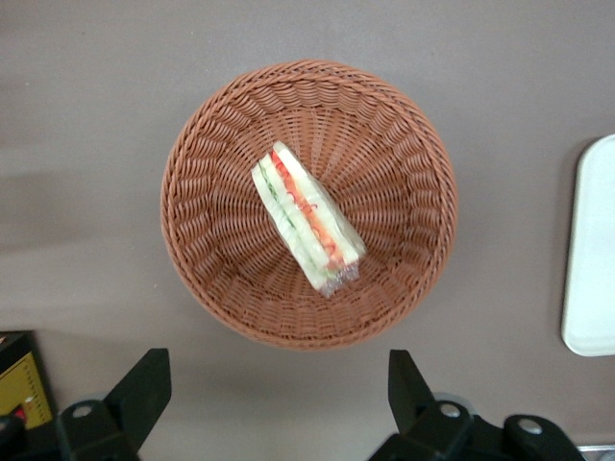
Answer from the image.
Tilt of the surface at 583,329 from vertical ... 89 deg
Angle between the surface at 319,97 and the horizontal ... 64 deg
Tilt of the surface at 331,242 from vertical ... 54 deg
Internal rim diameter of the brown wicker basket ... 10.7 inches
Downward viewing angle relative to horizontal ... 74 deg
